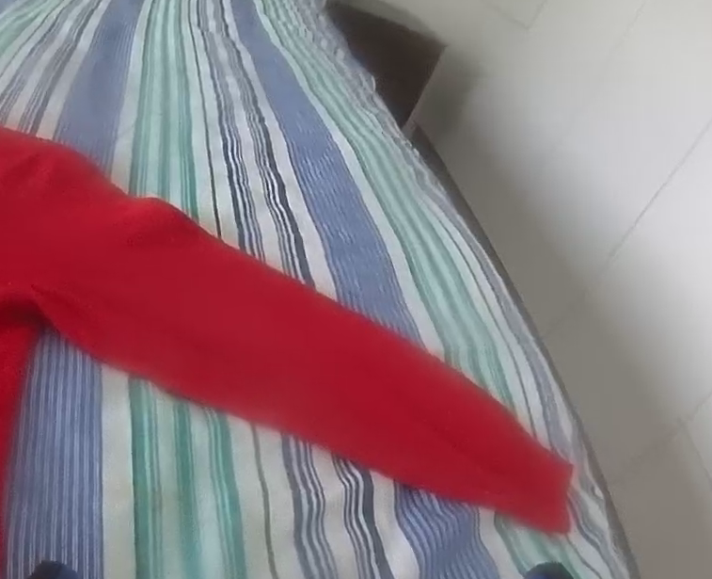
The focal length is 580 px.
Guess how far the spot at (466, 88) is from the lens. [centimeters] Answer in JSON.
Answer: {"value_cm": 183.4}
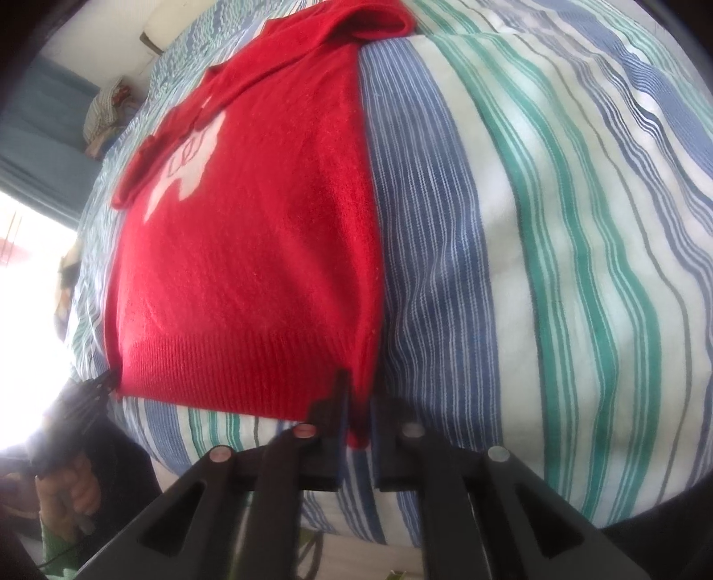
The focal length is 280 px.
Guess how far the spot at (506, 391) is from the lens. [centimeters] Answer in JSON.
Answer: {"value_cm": 7.9}
